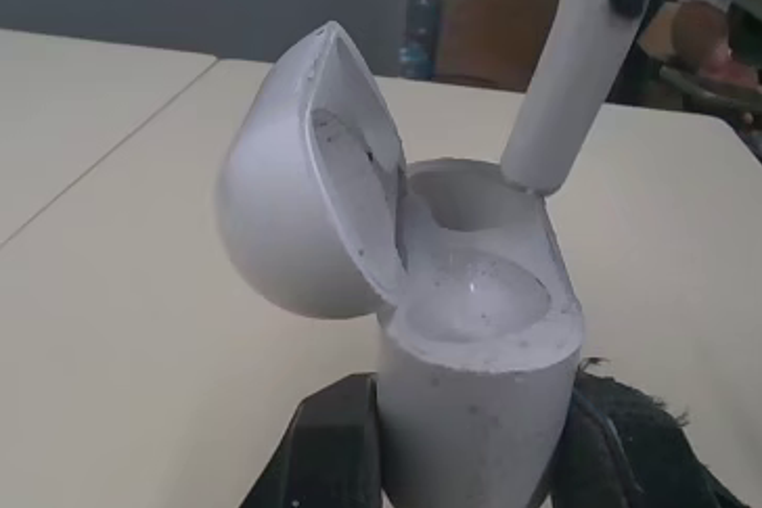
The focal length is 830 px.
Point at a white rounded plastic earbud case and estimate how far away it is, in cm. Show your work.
Location: (442, 249)
Opposite edges: (277, 63), (545, 470)
Span in the image = √((545 - 277)² + (470 - 63)²) = 487 px
Real span ≈ 5.0 cm
Depth = focal length × real span / span in the image = 830 × 5.0 / 487 = 8.5 cm
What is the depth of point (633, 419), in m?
0.08
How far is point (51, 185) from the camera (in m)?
0.42
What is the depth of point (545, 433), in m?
0.08
